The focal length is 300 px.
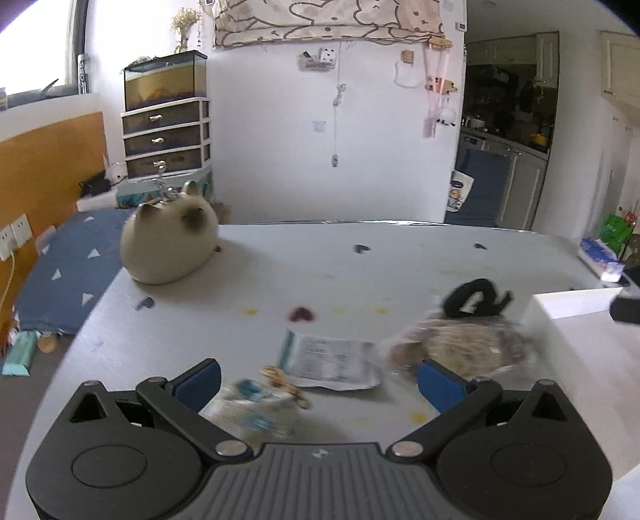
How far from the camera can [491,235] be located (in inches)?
23.27

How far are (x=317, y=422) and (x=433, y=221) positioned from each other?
1.47m

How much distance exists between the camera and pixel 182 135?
91.3cm

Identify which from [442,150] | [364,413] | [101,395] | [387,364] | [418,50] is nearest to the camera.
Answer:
[101,395]

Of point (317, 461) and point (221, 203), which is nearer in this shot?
point (317, 461)

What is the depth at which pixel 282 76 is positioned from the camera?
3.278ft

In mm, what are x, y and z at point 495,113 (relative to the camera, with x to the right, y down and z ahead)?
(1979, -2017, 2479)

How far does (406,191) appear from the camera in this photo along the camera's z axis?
1363 mm

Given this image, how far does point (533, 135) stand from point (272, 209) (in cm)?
212.8

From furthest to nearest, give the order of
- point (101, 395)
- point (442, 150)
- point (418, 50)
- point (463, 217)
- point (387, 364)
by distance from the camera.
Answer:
1. point (463, 217)
2. point (442, 150)
3. point (418, 50)
4. point (387, 364)
5. point (101, 395)

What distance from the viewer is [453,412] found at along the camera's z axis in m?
0.07

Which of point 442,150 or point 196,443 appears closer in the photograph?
point 196,443

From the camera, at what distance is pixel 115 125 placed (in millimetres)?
990

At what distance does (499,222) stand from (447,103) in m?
1.69

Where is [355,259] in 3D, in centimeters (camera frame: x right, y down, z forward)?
(5.7, -5.2, 47.6)

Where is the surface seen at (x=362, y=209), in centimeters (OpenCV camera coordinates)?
(20.8, -39.9, 139.7)

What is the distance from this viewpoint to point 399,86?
104.8cm

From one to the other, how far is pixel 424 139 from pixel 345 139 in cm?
38.0

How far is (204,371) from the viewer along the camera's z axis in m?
0.12

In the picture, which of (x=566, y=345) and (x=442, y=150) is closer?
(x=566, y=345)

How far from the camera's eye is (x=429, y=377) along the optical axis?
0.408 ft

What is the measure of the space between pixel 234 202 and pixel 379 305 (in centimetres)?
114.0

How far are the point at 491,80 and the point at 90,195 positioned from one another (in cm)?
358.8
